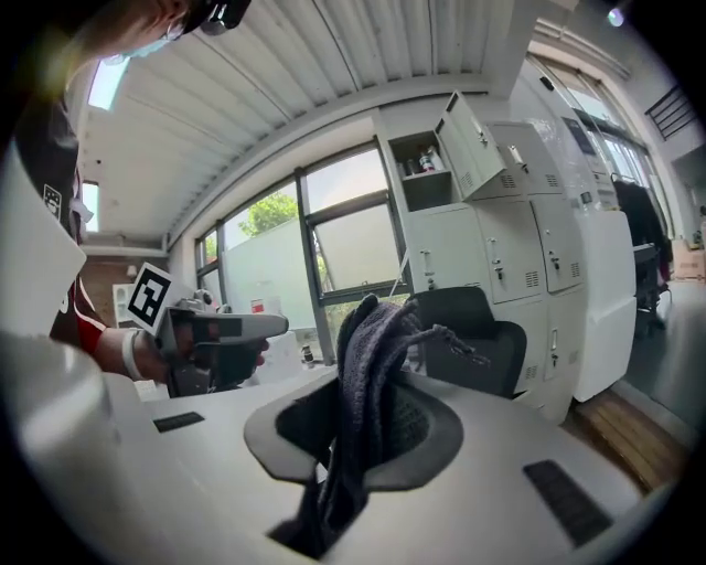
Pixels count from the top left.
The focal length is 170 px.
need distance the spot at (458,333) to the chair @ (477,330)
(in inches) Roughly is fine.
About 3 in.
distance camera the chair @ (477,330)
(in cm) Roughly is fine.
Around 48 cm.
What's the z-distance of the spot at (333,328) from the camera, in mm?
It's 1734 mm away.
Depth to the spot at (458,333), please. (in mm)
532 mm, roughly.
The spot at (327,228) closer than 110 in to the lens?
yep
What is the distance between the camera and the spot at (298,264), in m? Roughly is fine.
It's roughly 1.79 m from the lens.
